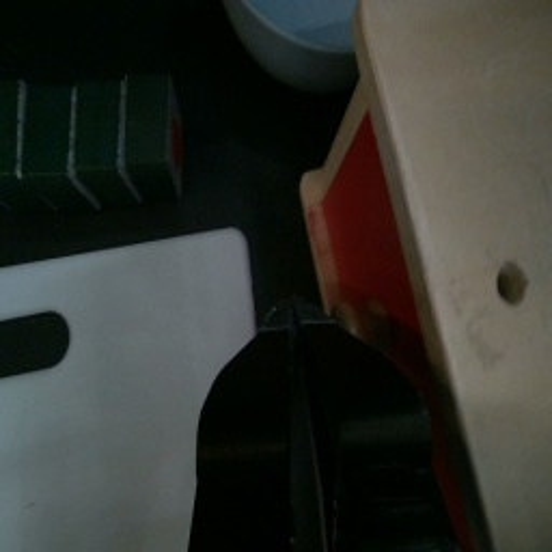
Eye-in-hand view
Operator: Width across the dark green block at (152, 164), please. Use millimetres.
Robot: 22 millimeters
